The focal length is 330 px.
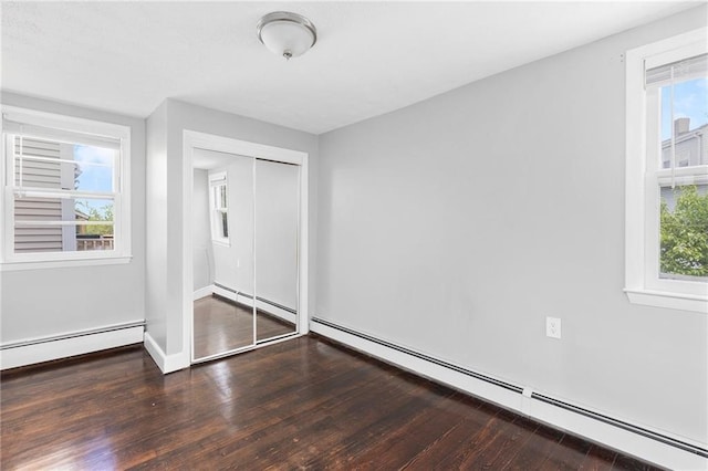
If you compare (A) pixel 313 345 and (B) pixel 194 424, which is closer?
(B) pixel 194 424

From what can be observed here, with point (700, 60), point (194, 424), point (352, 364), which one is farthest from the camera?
point (352, 364)

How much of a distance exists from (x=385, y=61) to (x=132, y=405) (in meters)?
3.02

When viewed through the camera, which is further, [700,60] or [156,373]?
[156,373]

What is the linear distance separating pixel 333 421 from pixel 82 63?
300 centimetres

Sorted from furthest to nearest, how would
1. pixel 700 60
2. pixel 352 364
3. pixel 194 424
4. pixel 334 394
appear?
1. pixel 352 364
2. pixel 334 394
3. pixel 194 424
4. pixel 700 60

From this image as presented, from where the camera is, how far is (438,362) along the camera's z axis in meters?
2.79

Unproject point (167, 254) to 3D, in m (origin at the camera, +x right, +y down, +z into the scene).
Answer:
(-1.66, 0.17, 2.98)

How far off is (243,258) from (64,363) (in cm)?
185

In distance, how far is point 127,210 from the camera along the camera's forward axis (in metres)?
3.51

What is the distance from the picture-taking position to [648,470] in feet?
5.78

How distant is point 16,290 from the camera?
2.98 m

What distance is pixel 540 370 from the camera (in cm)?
224

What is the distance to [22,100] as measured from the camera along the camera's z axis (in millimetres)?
2932

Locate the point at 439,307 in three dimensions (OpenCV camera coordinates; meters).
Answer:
(0.73, 0.61, 2.82)

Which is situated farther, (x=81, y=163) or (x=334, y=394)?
(x=81, y=163)

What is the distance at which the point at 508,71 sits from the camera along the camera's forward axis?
2391 millimetres

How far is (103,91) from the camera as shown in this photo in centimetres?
281

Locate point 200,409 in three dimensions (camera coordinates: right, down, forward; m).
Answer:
(-1.08, 1.23, 2.36)

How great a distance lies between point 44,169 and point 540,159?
4255 mm

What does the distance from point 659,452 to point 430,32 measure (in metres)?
2.61

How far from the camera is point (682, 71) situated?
1.78 metres

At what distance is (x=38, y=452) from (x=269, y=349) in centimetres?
183
